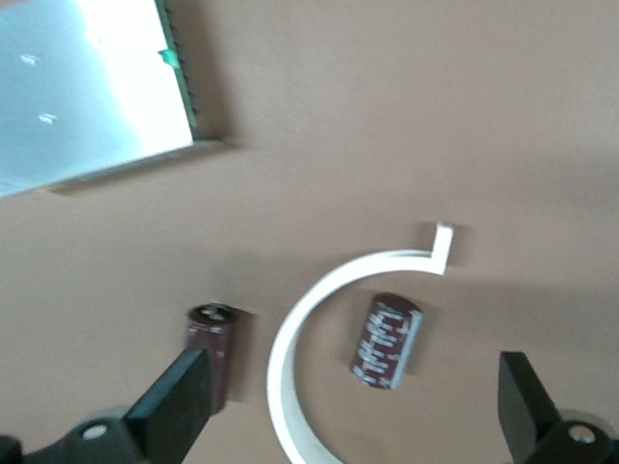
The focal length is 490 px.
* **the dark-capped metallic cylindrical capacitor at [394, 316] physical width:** 1.1 inches
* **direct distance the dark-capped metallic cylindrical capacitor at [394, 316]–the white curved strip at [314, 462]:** 4.4 inches
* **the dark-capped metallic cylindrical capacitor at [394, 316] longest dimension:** 2.0 inches
